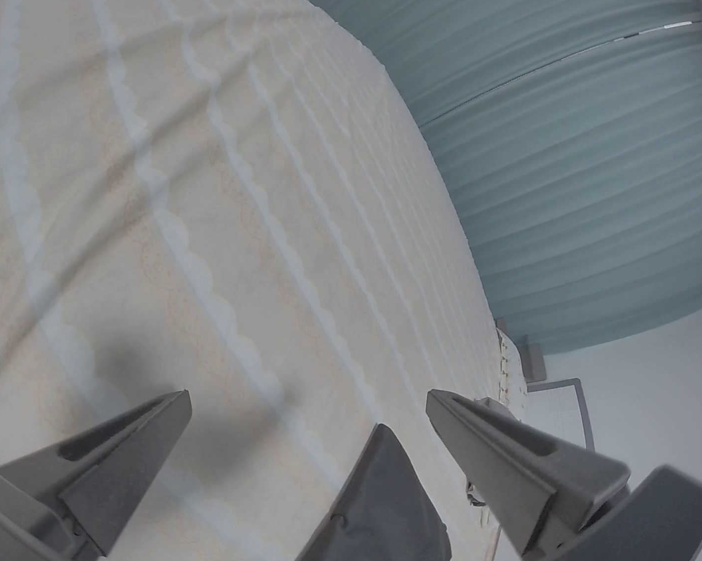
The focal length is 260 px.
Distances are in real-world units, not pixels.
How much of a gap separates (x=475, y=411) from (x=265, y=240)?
0.164 metres

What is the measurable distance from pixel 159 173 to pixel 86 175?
4.3 centimetres

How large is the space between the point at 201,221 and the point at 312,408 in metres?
0.154

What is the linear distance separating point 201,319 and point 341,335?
0.417 ft

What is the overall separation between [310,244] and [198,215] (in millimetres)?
104

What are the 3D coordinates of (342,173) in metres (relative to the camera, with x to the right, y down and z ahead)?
(-0.009, -0.133, 0.307)

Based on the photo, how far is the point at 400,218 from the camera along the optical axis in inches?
17.29

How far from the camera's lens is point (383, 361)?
0.906 feet

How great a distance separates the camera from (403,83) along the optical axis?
4.183 ft

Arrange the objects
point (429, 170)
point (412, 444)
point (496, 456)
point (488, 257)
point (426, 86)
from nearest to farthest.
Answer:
point (496, 456), point (412, 444), point (429, 170), point (426, 86), point (488, 257)

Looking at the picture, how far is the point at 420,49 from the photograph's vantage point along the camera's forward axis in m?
1.147

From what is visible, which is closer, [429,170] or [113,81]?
[113,81]

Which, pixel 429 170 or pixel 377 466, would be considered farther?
pixel 429 170

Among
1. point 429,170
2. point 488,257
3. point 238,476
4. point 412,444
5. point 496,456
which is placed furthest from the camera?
point 488,257

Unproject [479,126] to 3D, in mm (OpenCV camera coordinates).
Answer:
(740, -833, 1238)

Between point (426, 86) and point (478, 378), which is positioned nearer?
point (478, 378)

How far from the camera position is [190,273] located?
0.416 feet

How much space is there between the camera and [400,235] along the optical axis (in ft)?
1.368

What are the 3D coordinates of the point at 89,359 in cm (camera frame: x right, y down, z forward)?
(-11.2, 3.7, 7.4)

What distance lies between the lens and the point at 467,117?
1.241 m

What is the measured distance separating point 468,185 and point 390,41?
97.1 centimetres

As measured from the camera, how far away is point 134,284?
0.099 meters

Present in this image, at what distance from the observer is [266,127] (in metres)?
0.210
